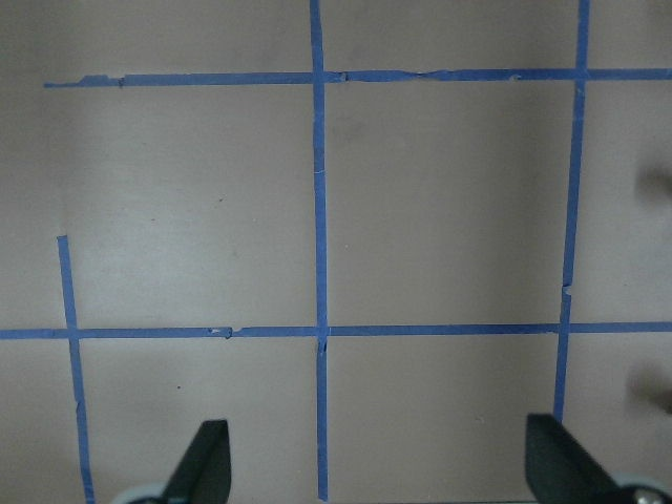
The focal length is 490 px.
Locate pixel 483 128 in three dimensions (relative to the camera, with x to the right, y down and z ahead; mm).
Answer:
(133, -113, 449)

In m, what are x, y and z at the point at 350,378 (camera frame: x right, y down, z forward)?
(0.012, 0.127, 0.490)

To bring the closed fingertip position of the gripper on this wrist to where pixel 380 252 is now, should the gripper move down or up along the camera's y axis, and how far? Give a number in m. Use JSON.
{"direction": "up", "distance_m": 0.057}

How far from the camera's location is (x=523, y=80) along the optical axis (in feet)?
1.449

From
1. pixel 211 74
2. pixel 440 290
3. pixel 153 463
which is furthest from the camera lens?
pixel 153 463

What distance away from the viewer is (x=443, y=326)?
1.576ft

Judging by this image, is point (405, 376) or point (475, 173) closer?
point (475, 173)

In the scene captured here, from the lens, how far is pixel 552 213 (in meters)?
0.462

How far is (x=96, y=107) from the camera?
0.446 meters

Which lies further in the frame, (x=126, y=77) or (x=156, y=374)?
(x=156, y=374)

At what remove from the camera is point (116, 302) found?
477 millimetres

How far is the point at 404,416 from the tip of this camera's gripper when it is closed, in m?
0.358

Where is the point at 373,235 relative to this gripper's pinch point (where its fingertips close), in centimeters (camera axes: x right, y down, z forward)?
(2.2, -7.3, 30.5)

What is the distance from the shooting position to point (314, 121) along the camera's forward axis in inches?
17.63

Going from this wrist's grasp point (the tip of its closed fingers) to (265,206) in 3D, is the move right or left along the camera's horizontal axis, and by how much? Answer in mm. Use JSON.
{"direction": "left", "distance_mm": 81}

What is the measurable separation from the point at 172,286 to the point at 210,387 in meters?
0.110

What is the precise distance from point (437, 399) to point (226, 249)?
0.846 feet

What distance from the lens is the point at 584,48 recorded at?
43.7 centimetres

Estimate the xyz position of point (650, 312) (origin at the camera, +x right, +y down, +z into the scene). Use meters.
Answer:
(0.307, 0.059, 0.478)

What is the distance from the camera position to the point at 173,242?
1.530ft

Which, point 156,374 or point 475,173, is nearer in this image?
point 475,173

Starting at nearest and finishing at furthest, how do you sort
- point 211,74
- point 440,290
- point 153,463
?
point 211,74, point 440,290, point 153,463

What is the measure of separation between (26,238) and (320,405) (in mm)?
328

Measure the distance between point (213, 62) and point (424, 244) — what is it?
10.05 inches

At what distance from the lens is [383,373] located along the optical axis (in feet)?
1.604

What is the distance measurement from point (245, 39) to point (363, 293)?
0.257 metres

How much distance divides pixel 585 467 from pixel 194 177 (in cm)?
41.0
